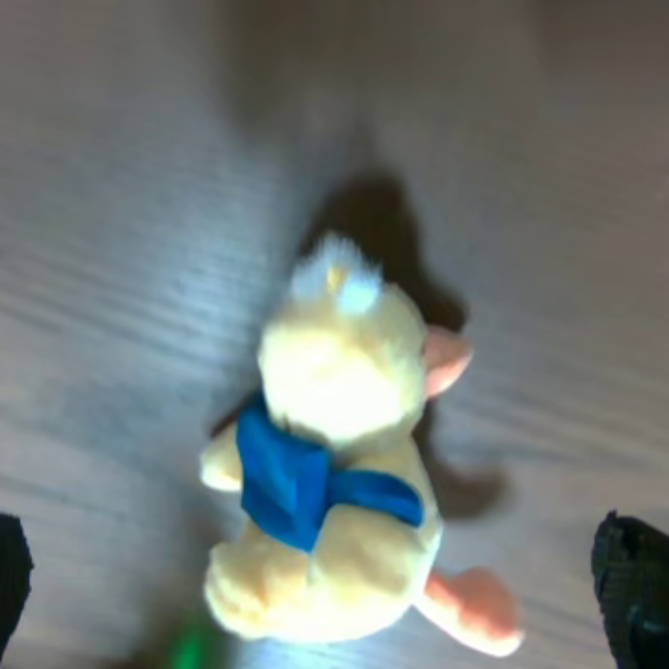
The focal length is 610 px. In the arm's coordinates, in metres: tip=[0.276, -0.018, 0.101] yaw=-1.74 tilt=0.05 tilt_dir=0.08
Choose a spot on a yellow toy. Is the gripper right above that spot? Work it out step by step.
Yellow toy: at (322, 575)
Going straight down, the gripper lands at: (304, 369)
Offset right in the picture ≈ 0.005 m
Offset up in the picture ≈ -0.044 m
Picture right, in the arm's axes = (cos(yaw), sin(yaw)) = (cos(-1.74), sin(-1.74)) = (-0.168, -0.986)
Picture up, in the arm's axes = (-sin(yaw), cos(yaw)) = (0.986, -0.168)
Move = offset right × picture right + offset up × picture up = 0.005 × (-0.168, -0.986) + (-0.044) × (0.986, -0.168) = (-0.044, 0.002) m
Goal = tip + move = (0.276, -0.018) + (-0.044, 0.002) = (0.232, -0.016) m
Distance to move = √((-0.044)² + 0.002²) = 0.044 m
Lined up (within 0.02 m)? 0.044 ≥ 0.02, so no
